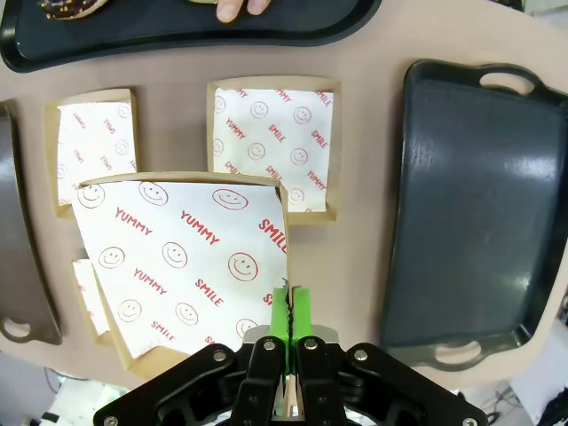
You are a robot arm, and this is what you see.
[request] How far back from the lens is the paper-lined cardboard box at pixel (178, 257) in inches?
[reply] 6.3
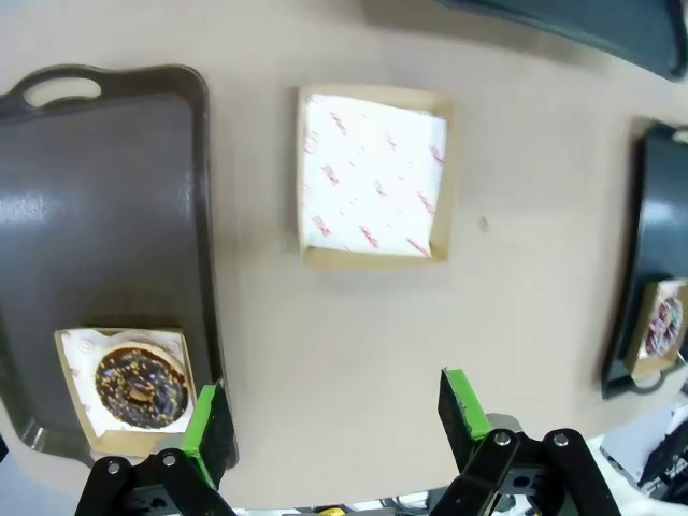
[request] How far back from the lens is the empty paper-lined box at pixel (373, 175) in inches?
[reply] 13.1
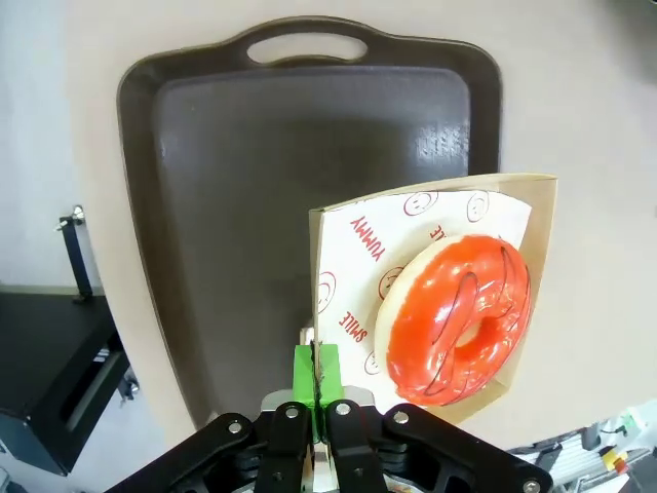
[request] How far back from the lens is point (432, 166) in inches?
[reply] 11.1
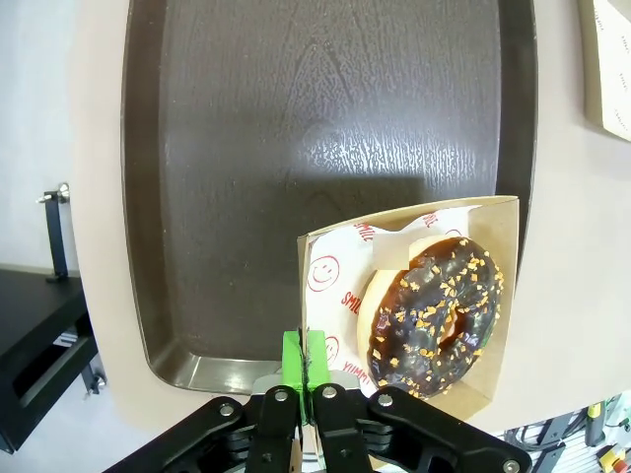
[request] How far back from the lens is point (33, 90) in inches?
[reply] 36.3
